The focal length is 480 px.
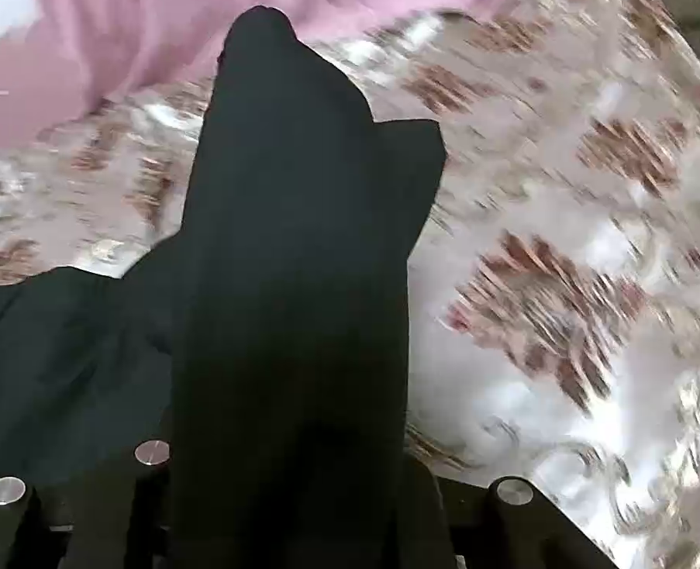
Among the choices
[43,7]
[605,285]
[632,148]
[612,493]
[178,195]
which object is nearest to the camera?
[612,493]

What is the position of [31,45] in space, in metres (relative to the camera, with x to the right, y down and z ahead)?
(-0.839, -0.647, 0.958)

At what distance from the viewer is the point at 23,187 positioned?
2.844 ft

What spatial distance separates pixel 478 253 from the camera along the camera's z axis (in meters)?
0.36

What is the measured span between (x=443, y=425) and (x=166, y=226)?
17.76 inches

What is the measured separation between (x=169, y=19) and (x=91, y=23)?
19.4 cm

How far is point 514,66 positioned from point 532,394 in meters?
0.60

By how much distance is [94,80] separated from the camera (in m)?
0.97

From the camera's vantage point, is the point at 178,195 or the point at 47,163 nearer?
the point at 178,195

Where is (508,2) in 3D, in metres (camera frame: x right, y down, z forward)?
(0.352, -0.548, 0.810)

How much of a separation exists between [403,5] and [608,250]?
761 millimetres

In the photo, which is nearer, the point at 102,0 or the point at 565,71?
the point at 565,71

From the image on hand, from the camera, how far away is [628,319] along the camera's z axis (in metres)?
0.34

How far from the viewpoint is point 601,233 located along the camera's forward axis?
1.295 feet

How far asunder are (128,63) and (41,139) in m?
0.29

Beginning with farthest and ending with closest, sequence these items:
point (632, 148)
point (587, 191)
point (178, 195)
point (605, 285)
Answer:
point (178, 195) > point (632, 148) > point (587, 191) > point (605, 285)

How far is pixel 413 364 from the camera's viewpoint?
0.29m

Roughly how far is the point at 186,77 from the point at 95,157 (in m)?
0.36

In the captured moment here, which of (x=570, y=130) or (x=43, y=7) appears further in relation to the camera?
(x=43, y=7)

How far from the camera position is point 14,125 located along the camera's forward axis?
1111mm

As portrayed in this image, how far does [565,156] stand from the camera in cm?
50.3

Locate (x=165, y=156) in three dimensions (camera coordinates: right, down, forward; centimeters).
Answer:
(-29.0, -20.2, 69.9)

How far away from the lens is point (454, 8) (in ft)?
2.77
